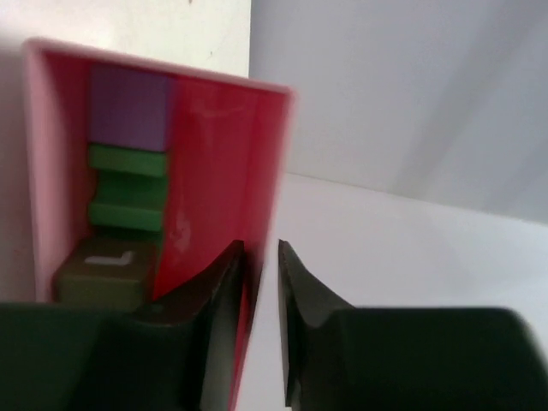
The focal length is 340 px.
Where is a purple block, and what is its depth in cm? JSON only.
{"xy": [130, 116], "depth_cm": 11.6}
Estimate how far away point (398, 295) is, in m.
0.605
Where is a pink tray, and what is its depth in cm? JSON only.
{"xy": [229, 126], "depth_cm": 15.4}
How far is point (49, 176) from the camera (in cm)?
10.3
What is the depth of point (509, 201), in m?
0.670
